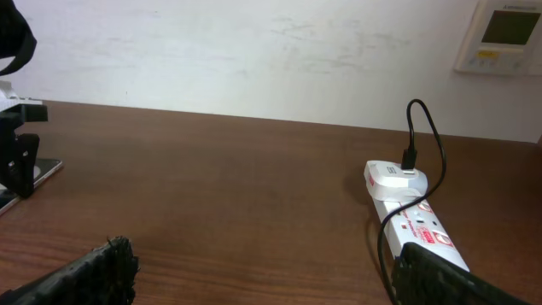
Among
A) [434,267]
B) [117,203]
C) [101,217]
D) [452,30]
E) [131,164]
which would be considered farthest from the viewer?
[452,30]

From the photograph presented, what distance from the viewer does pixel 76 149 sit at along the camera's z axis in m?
0.46

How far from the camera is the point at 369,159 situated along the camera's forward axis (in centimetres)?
49.8

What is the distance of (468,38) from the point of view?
0.51 metres

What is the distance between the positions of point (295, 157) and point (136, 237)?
27.8 cm

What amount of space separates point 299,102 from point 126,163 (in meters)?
0.36

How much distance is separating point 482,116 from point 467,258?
1.338 ft

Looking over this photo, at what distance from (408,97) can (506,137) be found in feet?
0.81

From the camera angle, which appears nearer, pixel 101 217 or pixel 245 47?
pixel 101 217

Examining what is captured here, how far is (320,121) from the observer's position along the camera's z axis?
2.038 ft

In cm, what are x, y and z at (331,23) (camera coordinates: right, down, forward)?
(11.4, -24.3, 52.1)

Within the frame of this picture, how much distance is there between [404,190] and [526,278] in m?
0.15

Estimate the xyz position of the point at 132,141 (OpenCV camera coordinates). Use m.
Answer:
(-0.249, -0.020, 0.496)

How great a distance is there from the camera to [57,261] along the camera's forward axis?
0.901 ft

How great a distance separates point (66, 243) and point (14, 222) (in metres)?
0.08

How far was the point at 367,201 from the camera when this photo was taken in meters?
0.40

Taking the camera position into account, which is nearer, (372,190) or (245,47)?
(372,190)

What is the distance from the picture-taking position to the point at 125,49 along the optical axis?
0.57 metres

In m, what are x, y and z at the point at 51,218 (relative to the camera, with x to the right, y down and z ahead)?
(-0.261, 0.078, 0.324)

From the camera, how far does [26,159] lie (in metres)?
0.33

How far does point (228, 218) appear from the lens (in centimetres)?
34.6

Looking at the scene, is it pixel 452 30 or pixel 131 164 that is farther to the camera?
pixel 452 30

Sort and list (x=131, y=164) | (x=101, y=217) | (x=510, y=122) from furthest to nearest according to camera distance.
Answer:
(x=510, y=122) → (x=131, y=164) → (x=101, y=217)
